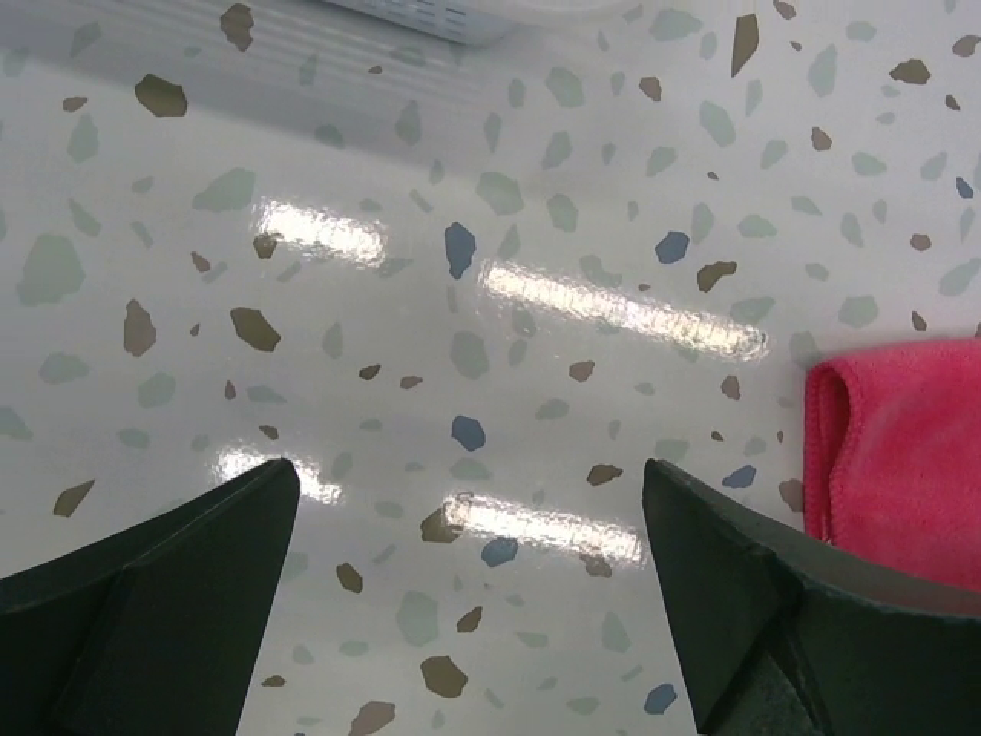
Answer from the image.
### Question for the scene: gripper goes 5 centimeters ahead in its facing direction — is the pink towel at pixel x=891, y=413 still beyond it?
yes

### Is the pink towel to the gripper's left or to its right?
right

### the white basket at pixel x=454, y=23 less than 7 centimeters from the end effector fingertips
no

